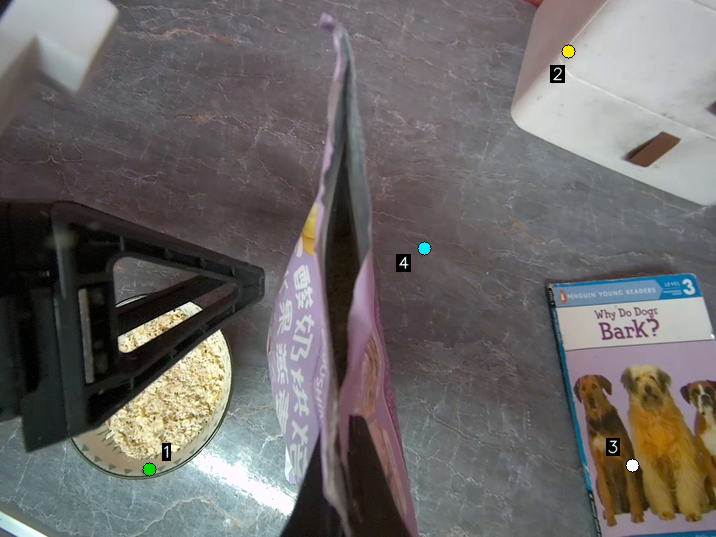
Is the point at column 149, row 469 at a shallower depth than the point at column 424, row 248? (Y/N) Y
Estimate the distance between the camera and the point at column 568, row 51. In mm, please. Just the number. 294
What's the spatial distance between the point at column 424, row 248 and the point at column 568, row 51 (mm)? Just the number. 217
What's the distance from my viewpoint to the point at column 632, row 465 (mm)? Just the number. 304
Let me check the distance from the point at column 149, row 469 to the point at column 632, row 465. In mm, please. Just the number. 417
